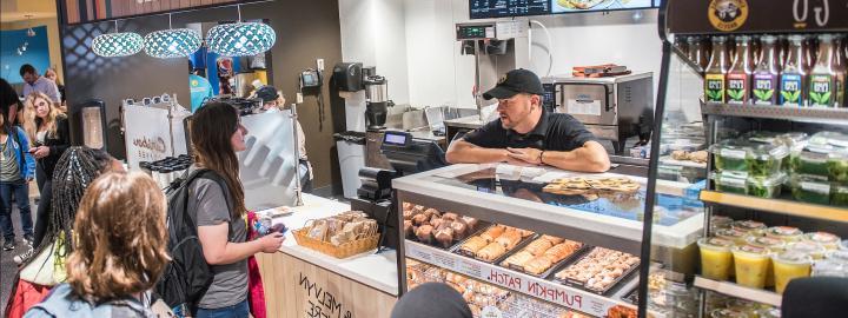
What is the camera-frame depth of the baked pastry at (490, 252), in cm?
290.1
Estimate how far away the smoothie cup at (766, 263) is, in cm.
230.9
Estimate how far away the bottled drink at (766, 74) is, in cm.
223.4
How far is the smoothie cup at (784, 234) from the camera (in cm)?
237.5
